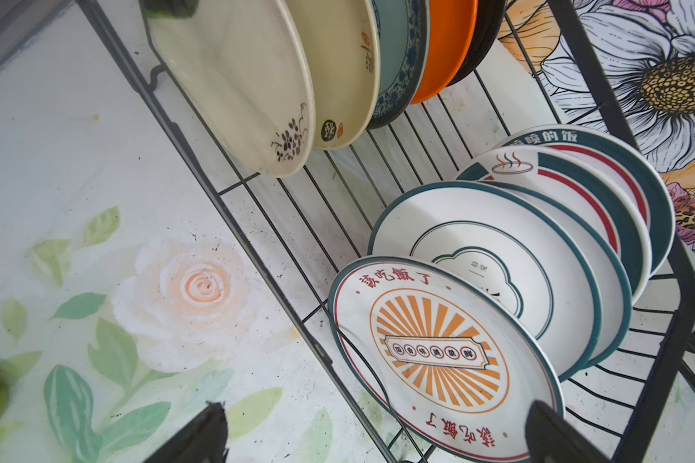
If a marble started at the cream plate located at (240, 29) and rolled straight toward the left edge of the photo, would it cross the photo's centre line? no
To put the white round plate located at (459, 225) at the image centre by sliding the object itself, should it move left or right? left
